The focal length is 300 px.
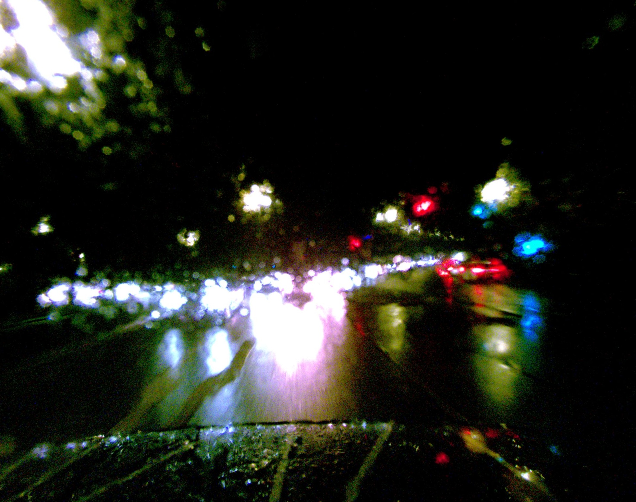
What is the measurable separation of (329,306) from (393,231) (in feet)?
13.8

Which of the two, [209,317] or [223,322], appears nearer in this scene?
[209,317]

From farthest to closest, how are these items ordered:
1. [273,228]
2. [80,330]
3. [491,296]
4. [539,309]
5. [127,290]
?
[273,228] → [127,290] → [491,296] → [539,309] → [80,330]

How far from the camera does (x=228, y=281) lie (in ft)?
35.4

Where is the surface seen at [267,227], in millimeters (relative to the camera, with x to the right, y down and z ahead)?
(-13268, -6137, 77745)

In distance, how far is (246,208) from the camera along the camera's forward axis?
79.0 meters

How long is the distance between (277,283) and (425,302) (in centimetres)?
1243

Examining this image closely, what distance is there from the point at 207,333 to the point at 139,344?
1.67 m

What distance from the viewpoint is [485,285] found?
21.8 metres

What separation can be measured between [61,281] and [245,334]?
74.4 m

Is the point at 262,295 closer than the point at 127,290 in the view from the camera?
Yes

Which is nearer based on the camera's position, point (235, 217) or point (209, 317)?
point (209, 317)

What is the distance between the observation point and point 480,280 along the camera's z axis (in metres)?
22.0

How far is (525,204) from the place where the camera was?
22.1 m

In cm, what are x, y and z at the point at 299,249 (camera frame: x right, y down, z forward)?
(-295, -18, 4771)

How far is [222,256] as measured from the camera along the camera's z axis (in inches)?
2488

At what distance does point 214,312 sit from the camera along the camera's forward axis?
8752 millimetres

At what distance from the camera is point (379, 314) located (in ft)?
34.9

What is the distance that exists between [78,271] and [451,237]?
93.4 m

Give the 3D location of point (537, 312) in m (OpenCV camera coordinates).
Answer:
(7.10, 2.01, 10.09)

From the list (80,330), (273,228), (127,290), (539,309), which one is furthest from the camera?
(273,228)

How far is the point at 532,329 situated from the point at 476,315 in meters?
16.1

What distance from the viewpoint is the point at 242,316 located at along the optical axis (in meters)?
10.3
